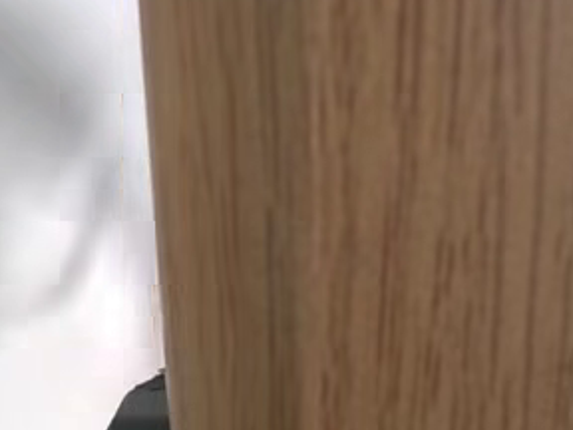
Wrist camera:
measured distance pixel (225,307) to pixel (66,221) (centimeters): 31.1
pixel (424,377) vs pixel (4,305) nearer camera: pixel (424,377)
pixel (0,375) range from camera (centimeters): 26.3
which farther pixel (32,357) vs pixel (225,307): pixel (32,357)
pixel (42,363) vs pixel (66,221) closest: pixel (42,363)
